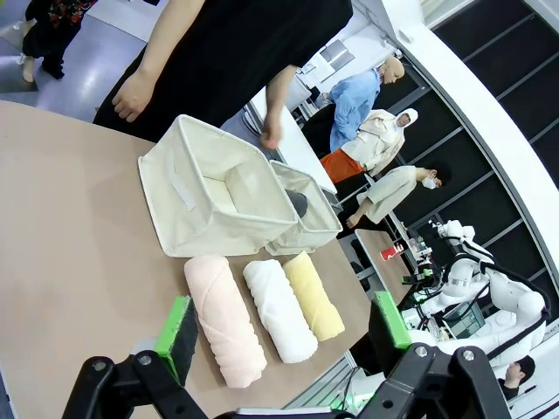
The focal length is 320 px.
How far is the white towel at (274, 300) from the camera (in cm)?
62.0
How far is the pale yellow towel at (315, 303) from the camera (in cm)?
75.8
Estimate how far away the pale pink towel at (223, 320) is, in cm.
49.3
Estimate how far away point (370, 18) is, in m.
3.58
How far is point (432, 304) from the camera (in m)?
1.93
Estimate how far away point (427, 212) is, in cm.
405.5
